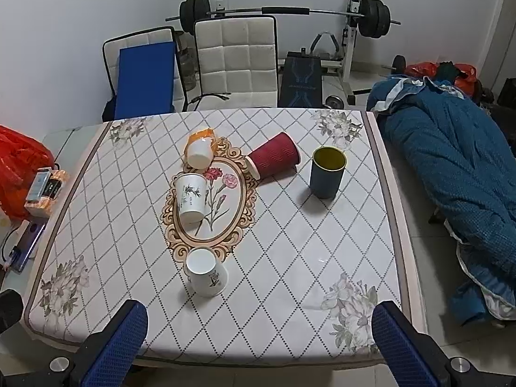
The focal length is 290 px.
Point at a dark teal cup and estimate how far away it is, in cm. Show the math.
Pixel: (329, 160)
Endpoints: (311, 170), (342, 174)
Span in the image = sqrt((342 - 311)^2 + (174 - 170)^2) = 31 px
Physical span ≈ 6.7 cm
Depth = focal length * physical span / span in the image = 290 * 6.7 / 31 = 62.7 cm
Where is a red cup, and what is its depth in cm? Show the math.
Pixel: (277, 154)
Endpoints: (250, 170), (295, 144)
Span in the image = sqrt((295 - 250)^2 + (170 - 144)^2) = 52 px
Physical span ≈ 12.2 cm
Depth = focal length * physical span / span in the image = 290 * 12.2 / 52 = 68.0 cm
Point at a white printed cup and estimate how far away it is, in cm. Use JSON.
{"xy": [207, 272], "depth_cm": 48.2}
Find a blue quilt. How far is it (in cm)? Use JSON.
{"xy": [454, 158], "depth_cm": 120.9}
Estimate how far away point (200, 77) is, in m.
1.39
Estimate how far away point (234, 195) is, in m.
0.68
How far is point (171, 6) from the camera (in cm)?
185.2
